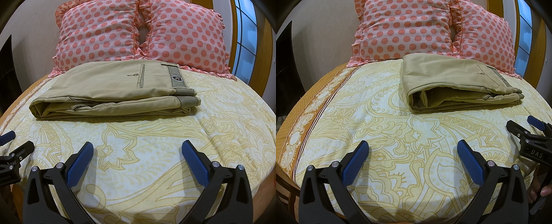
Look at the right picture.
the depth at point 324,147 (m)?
0.097 m
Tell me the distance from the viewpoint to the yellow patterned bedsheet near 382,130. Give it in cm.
12.3 cm
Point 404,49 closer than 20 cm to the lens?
No
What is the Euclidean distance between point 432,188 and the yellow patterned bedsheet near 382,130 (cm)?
8.5 cm
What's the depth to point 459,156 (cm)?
9.7 cm
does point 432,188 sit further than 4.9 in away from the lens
No
